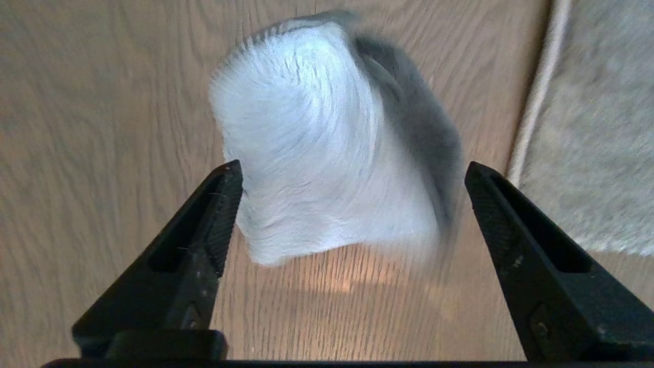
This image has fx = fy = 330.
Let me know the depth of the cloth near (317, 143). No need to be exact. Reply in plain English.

The z-distance from the camera to the cloth near (317, 143) is 0.23 metres.

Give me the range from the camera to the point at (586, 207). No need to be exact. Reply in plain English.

The point at (586, 207) appears at a camera distance of 0.26 metres.

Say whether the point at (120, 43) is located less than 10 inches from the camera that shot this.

Yes

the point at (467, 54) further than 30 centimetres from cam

No

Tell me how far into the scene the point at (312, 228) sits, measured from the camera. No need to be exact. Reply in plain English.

The z-distance from the camera to the point at (312, 228) is 0.25 metres.

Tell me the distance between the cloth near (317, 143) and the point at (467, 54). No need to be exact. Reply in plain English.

Taking depth into account, the cloth near (317, 143) and the point at (467, 54) are 0.12 metres apart.

